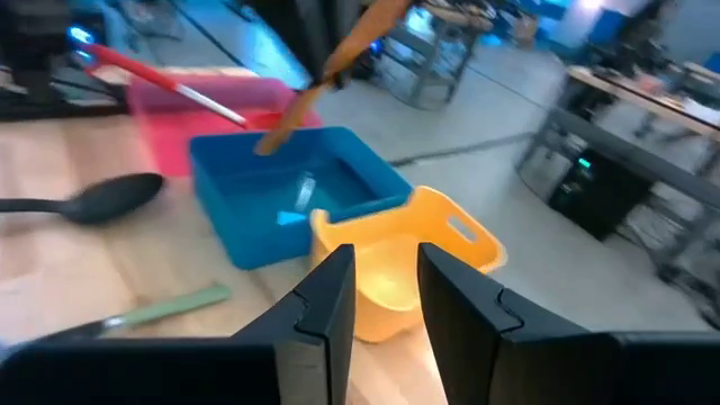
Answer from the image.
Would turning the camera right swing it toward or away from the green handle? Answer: away from
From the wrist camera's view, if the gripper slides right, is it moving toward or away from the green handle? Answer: away from
